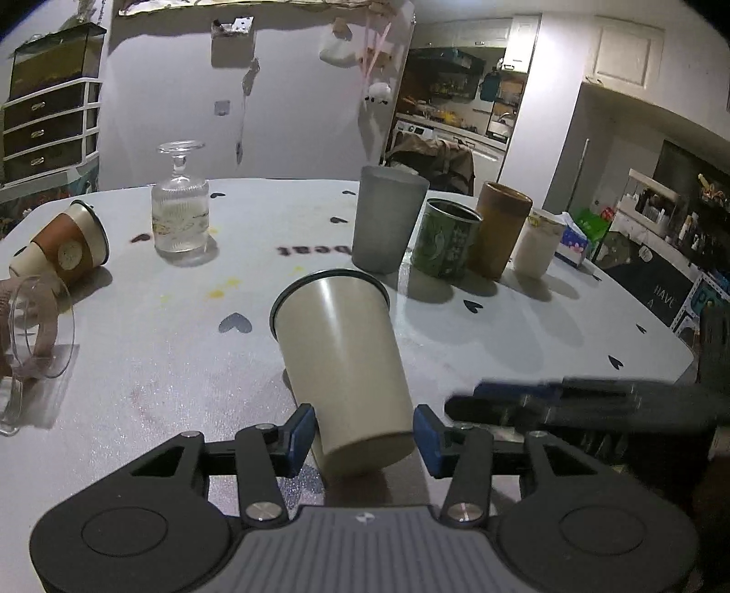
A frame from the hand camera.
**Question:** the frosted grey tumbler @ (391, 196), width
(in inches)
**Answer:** 2.5 in

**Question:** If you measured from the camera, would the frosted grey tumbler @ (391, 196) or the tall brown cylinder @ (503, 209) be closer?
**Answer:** the frosted grey tumbler

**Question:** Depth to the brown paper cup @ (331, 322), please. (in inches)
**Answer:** 6.5 in

